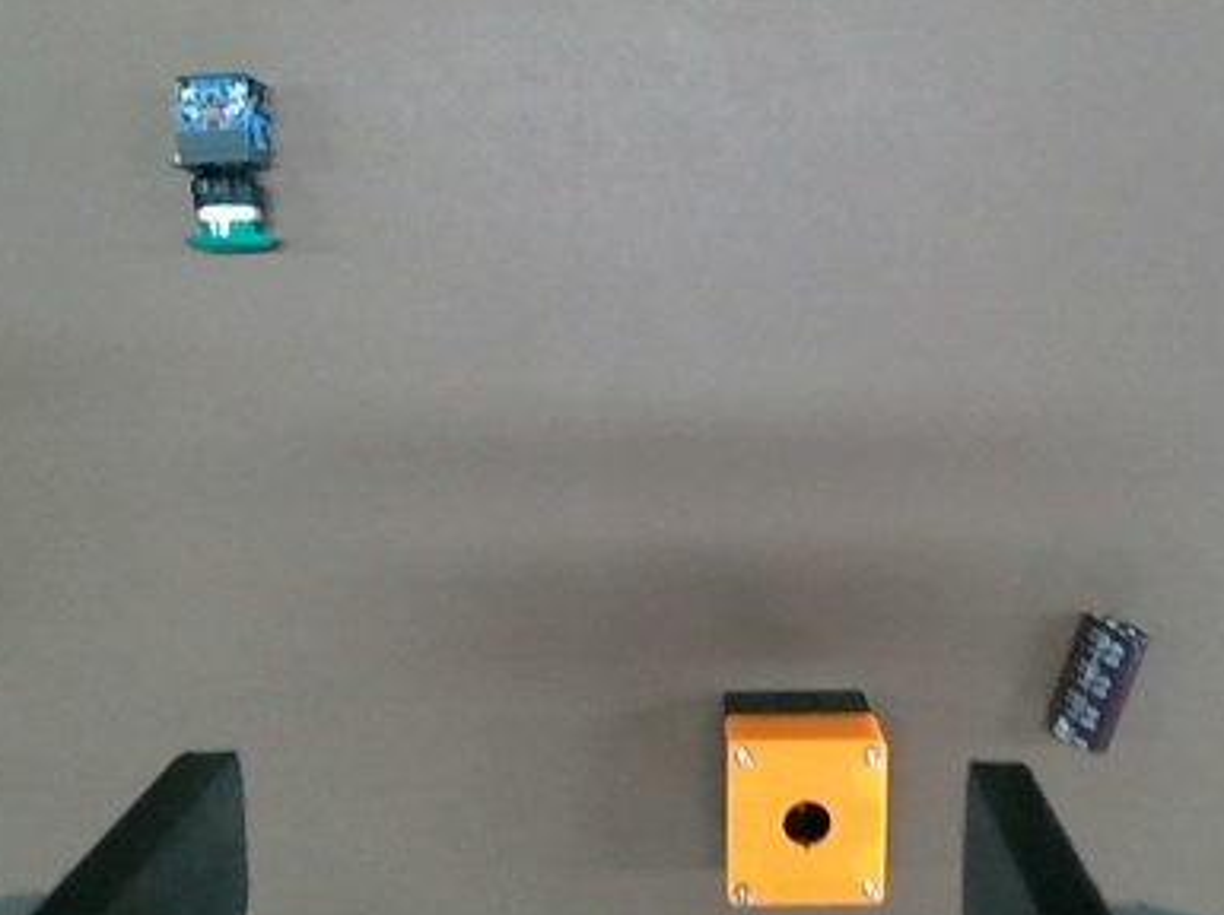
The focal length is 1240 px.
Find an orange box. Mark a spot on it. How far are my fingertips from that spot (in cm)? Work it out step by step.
Where the fingertips would meet: at (616, 792), depth: about 16.4 cm
Orange box: at (805, 751), depth: about 55.4 cm
Forward = object depth - fingertip depth = 55.4 - 16.4 = 39.0 cm
Right of the fingertips: about 5.9 cm
Down from the fingertips: about 12.4 cm
Total distance = sqrt(forward^2 + right^2 + down^2) = sqrt(39.0^2 + 5.9^2 + 12.4^2) = 41.3 cm
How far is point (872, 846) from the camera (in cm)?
55.8
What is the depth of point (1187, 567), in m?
0.610
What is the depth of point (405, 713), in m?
0.611
